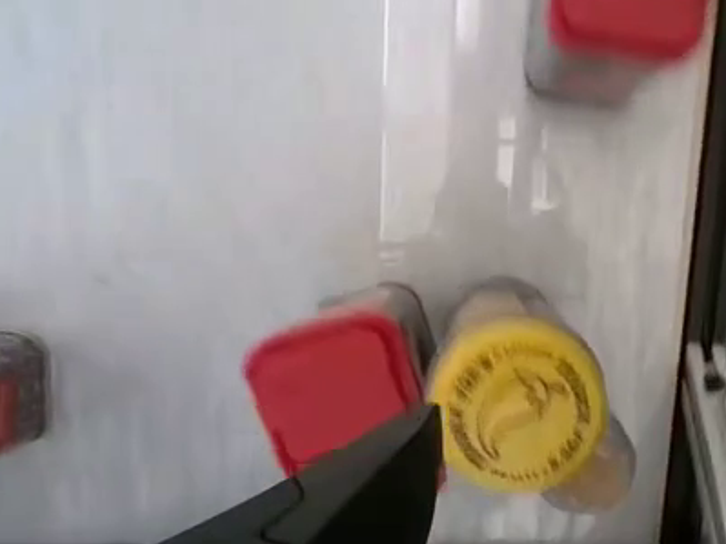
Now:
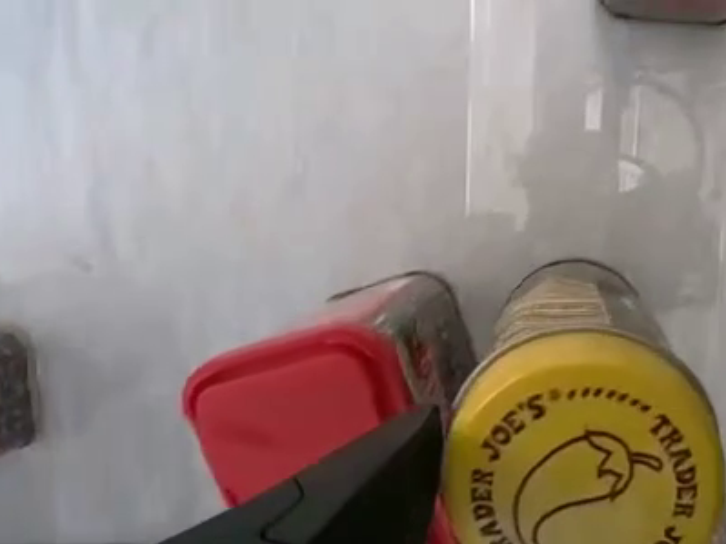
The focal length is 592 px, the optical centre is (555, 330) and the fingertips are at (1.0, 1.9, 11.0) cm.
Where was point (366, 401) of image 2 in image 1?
[384, 365]
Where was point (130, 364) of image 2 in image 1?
[137, 365]
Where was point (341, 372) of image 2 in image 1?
[368, 344]
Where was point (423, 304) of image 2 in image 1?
[404, 304]
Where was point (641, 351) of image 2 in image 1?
[548, 325]
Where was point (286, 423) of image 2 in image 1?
[326, 382]
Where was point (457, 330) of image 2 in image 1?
[422, 324]
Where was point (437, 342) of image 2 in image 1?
[414, 333]
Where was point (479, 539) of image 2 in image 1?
[459, 454]
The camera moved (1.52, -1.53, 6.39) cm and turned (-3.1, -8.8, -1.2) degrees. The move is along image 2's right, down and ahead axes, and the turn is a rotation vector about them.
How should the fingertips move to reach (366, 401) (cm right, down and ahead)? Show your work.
In image 1: (384, 365)
Lens distortion: small
Corrected for the turn = (384, 365) rotated by (3.1, 8.8, 1.2) degrees = (479, 330)
Parallax in x = 479 − 366 = 113 px
Pixels from centre = 479 − 555 = -76 px
Depth = (focal length × move right − pixels from centre × move ahead) ÷ parallax = (592 × 1.52 − (-76) × 6.39) ÷ 113 = (899.84 − (-485.64)) ÷ 113 = 1385.48 ÷ 113 = 12.3 cm
Right of the camera = (x − centre x) × depth ÷ focal length = (366 − 555) × 12.3 ÷ 592 = -3.9 cm
Down from the camera = (y − centre y) × depth ÷ focal length = (401 − 330) × 12.3 ÷ 592 = 1.5 cm
From the fingertips = (right, down, depth) − fingertips = (-3.9, 1.5, 12.3) − (1.0, 1.9, 11.0) = (-4.9, -0.4, 1.3) cm
Between the fingers? maybe
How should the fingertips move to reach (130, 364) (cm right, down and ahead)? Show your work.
In image 1: (137, 365)
Lens distortion: small
Corrected for the turn = (137, 365) rotated by (3.1, 8.8, 1.2) degrees = (261, 324)
Parallax in x = 261 − 130 = 131 px
Pixels from centre = 261 − 555 = -294 px
Depth = (focal length × move right − pixels from centre × move ahead) ÷ parallax = (592 × 1.52 − (-294) × 6.39) ÷ 131 = (899.84 − (-1878.66)) ÷ 131 = 2778.5 ÷ 131 = 21.2 cm
Right of the camera ≈ -15.4 cm
Down from the camera ≈ 1.2 cm
From the fingertips = (right, down, depth) − fingertips = (-15.4, 1.2, 21.2) − (1.0, 1.9, 11.0) = (-16.4, -0.7, 10.2) cm
Between the fingers? no
